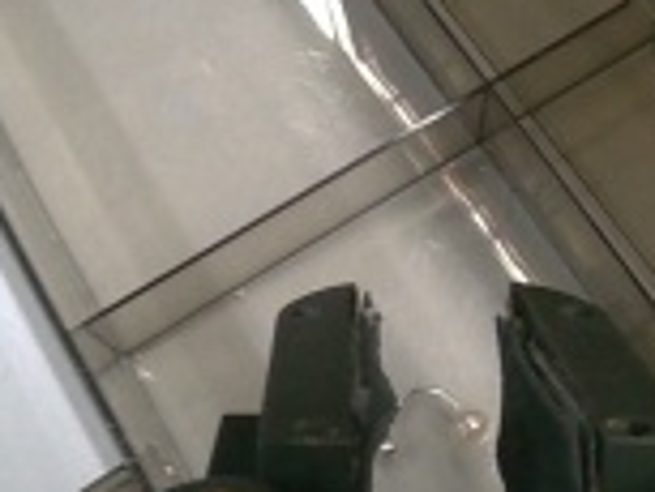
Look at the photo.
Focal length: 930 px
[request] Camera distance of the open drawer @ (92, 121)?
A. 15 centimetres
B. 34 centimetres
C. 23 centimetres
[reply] A
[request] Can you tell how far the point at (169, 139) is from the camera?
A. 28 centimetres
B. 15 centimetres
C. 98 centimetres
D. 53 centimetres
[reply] B
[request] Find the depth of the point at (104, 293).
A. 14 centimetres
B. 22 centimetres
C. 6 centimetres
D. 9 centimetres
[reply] A
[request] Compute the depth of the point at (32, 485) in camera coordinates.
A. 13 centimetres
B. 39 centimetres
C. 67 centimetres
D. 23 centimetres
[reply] A
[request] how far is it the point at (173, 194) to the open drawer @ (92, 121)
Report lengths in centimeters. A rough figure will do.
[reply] 2 centimetres
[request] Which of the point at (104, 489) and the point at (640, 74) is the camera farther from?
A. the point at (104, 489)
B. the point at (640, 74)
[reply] B
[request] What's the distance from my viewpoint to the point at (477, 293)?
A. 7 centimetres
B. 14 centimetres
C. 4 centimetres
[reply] B
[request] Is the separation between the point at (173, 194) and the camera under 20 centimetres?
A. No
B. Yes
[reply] B
